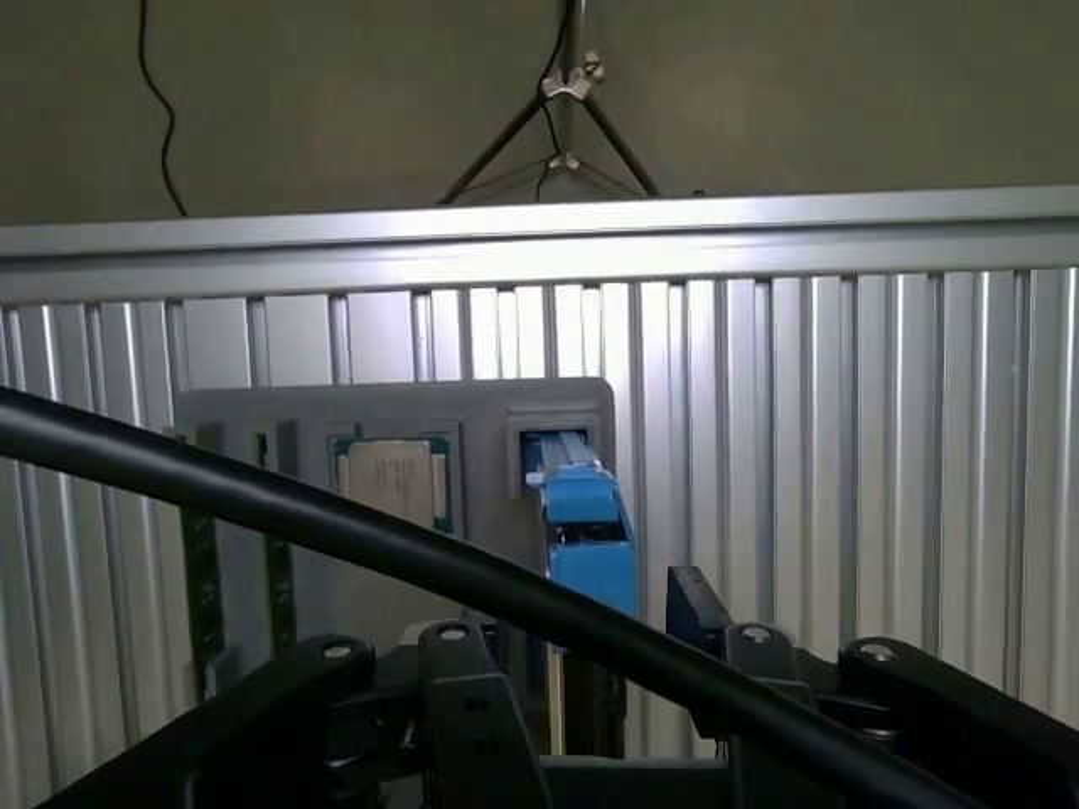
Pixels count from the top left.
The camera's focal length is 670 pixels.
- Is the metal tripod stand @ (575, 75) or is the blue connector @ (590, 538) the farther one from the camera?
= metal tripod stand
